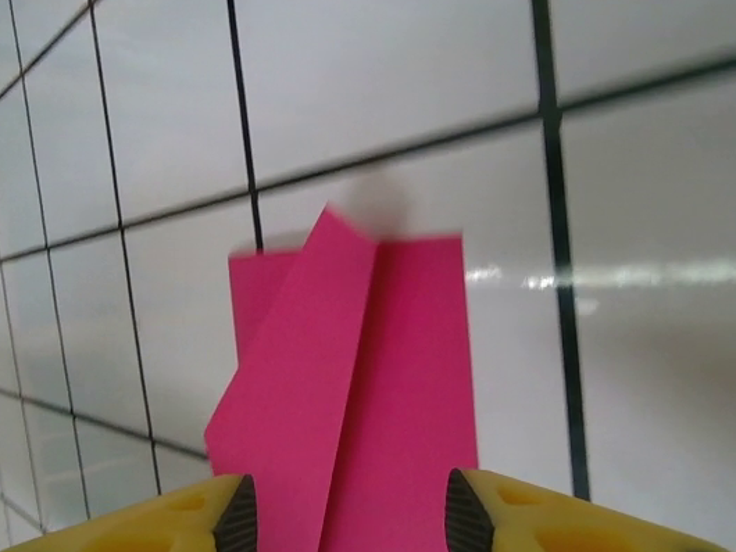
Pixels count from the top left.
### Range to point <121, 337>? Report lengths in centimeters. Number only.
25.9

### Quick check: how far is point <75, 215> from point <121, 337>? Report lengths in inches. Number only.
2.9

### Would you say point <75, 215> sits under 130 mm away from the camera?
No.

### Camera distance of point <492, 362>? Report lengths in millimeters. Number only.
129

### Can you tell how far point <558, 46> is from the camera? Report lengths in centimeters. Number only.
11.3

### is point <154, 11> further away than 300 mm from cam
No.

